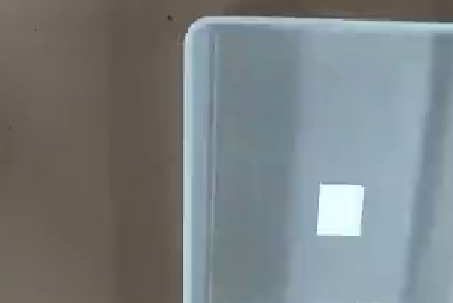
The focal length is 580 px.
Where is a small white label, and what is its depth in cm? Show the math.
Pixel: (340, 200)
Edges: (340, 184), (340, 235)
Size in the image = 235 - 184 = 51 px
Real size ~ 4.3 cm
Depth = focal length * real size / size in the image = 580 * 4.3 / 51 = 48.9 cm
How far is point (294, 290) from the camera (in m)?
0.49
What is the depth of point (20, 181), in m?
0.46
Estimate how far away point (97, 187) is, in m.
0.46
